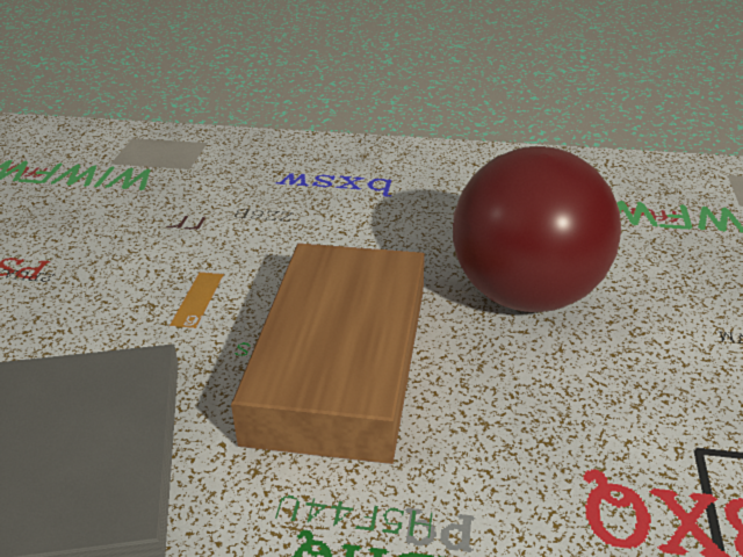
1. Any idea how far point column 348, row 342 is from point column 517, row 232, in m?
0.07
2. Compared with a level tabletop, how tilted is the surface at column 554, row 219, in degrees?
50
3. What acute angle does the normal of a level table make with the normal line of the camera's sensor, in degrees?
54
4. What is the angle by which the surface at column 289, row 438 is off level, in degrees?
90
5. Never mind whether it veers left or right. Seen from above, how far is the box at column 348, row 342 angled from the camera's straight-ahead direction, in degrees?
10
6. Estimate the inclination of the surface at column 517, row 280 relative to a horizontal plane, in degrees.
87
